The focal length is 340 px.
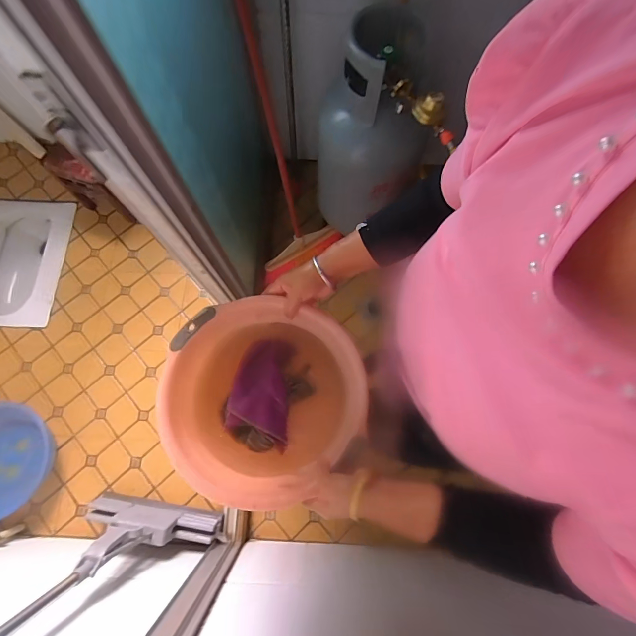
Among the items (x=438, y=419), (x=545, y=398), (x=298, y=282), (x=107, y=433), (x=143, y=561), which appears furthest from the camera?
(x=107, y=433)

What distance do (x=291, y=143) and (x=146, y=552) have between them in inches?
59.91

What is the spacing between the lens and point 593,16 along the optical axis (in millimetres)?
171

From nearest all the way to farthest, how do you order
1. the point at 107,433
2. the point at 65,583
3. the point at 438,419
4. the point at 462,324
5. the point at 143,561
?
1. the point at 462,324
2. the point at 438,419
3. the point at 65,583
4. the point at 143,561
5. the point at 107,433

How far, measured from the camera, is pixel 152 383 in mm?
1220

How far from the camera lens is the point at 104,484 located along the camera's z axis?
114.7 centimetres

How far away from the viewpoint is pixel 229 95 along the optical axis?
98.9 cm

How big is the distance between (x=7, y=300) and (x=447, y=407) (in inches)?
68.08

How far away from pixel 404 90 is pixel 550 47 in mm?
742

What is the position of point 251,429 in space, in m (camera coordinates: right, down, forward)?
(-0.101, 0.171, 0.522)

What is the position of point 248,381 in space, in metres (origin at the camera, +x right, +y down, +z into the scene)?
(-0.111, 0.102, 0.546)

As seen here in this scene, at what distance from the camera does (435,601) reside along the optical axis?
0.651 meters

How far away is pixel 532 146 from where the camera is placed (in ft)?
0.674

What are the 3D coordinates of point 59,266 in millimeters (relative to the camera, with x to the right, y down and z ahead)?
(-1042, -207, 1372)

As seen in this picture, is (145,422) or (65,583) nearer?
(65,583)

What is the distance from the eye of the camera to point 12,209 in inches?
57.65

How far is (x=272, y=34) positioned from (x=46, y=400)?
1397 mm

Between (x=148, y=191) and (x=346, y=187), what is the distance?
0.708 metres

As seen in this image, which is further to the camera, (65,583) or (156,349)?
(156,349)

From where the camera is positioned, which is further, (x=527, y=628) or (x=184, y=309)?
(x=184, y=309)

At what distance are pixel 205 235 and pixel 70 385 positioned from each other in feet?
3.262

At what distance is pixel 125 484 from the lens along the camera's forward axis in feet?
3.742

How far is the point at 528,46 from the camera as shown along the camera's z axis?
7.38 inches
